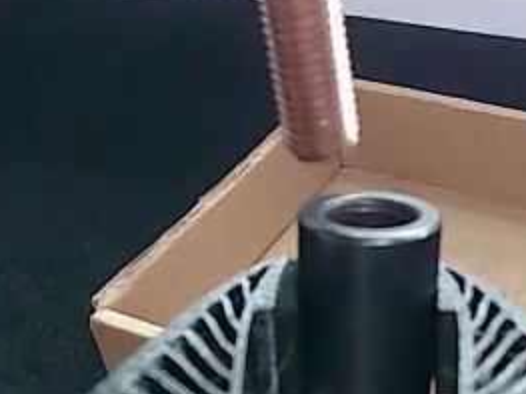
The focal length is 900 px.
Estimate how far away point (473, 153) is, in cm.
38.0
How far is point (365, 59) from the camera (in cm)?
52.6
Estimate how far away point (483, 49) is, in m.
0.53
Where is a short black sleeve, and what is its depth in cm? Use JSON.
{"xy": [365, 347], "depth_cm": 11.9}
